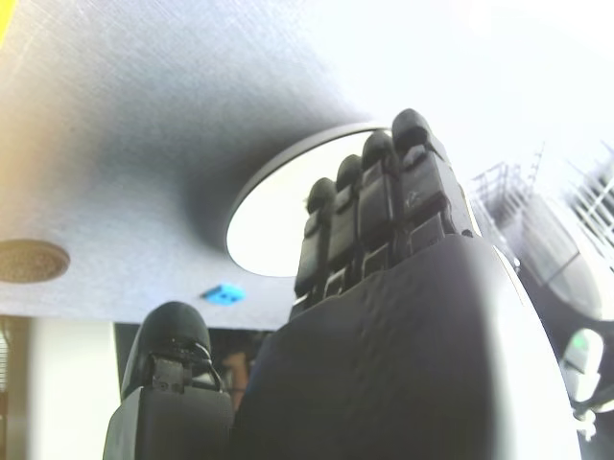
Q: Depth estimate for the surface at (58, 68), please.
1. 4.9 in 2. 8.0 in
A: 1
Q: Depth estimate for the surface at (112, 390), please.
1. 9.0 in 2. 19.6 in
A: 2
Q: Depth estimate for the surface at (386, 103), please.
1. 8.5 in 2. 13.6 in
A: 1
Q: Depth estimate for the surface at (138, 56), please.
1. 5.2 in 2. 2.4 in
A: 1
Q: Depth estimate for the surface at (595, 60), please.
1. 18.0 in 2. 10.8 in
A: 2
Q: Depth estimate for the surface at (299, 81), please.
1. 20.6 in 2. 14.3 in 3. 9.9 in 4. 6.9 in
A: 4
